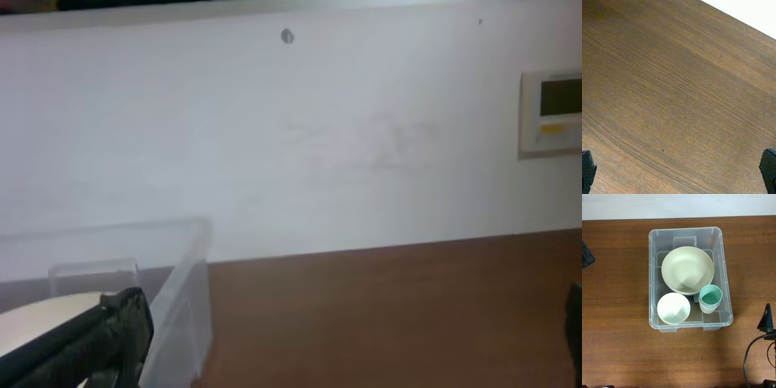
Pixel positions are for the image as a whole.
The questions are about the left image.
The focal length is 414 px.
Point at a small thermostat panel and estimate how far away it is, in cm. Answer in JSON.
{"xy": [566, 112], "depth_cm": 61.5}
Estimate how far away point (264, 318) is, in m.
0.50
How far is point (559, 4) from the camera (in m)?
0.58
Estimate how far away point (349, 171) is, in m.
0.62
